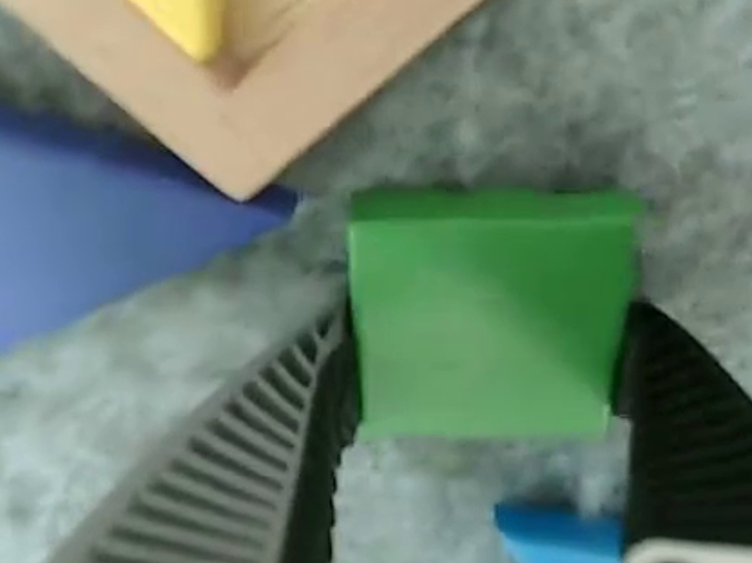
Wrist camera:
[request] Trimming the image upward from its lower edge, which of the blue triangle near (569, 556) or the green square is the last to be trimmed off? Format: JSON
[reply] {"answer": "the green square"}
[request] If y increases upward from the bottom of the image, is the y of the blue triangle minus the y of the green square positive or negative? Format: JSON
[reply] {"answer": "negative"}
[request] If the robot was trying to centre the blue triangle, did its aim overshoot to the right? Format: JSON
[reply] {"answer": "no"}
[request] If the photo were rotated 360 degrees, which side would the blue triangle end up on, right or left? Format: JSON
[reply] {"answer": "right"}
